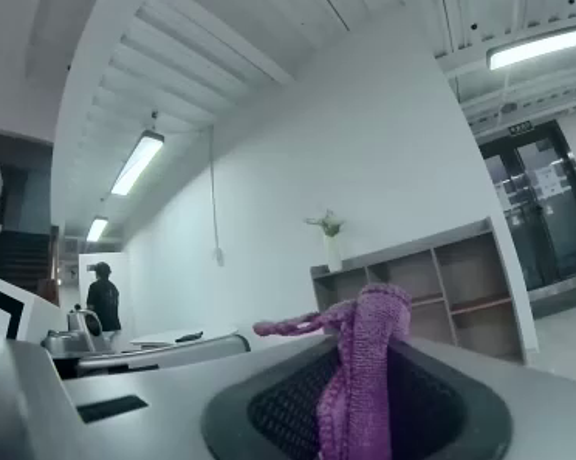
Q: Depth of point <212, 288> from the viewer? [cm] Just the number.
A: 198.5
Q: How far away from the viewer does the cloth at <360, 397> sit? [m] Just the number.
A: 0.086
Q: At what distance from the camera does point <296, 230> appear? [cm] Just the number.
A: 141.8
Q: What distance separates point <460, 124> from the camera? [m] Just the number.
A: 0.818
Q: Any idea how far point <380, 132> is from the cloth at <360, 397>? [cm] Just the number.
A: 124.8
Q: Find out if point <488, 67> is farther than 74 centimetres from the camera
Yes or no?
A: yes
